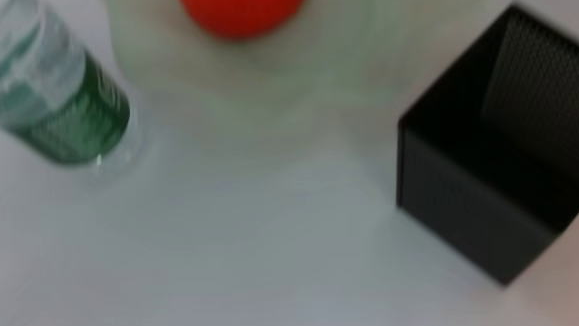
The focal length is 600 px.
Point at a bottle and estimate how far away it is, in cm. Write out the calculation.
Position in the image: (43, 89)
Opposite edges: (6, 130), (72, 34)
Size in the image = sqrt((72 - 6)^2 + (130 - 34)^2) = 116 px
Physical size: about 5.5 cm
Distance from the camera = focal length * physical size / size in the image = 600 * 5.5 / 116 = 28.4 cm
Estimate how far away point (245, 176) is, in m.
0.351
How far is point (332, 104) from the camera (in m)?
0.360
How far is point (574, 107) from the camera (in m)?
0.262
